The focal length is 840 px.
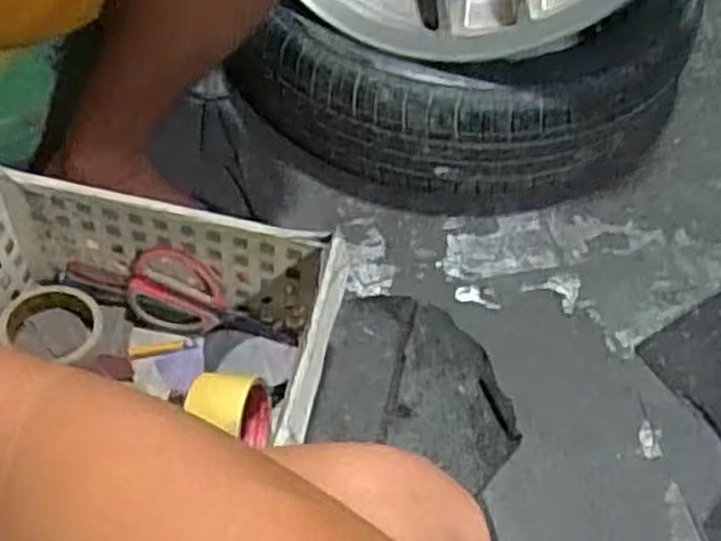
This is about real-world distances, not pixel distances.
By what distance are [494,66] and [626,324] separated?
281 millimetres

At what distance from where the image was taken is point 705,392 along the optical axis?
0.783 meters

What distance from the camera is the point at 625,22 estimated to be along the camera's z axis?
0.850 m

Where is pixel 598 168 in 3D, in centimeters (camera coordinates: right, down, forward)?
(24.9, -10.7, 88.9)

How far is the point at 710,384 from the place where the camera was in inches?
31.00

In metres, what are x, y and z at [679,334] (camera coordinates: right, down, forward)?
(0.304, 0.062, 0.816)

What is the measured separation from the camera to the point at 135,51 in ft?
2.447

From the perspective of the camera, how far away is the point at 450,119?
79.9 cm

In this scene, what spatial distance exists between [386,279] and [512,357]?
0.486ft

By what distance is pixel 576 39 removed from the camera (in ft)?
2.880

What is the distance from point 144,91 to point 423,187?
30.2 cm

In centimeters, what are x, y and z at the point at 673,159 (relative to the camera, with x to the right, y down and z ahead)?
(34.8, -12.4, 94.9)

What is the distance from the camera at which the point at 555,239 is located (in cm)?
87.8

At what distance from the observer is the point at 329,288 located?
0.653 m

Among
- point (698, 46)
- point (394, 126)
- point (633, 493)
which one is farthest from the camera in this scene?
point (698, 46)

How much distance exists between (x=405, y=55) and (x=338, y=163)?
15.4 centimetres

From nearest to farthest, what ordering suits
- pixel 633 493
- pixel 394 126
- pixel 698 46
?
pixel 633 493, pixel 394 126, pixel 698 46

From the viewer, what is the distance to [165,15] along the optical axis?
0.692 m

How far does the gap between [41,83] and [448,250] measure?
1.512ft

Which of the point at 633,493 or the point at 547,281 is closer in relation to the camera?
the point at 633,493

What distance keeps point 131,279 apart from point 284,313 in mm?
145

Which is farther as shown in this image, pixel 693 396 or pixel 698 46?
pixel 698 46
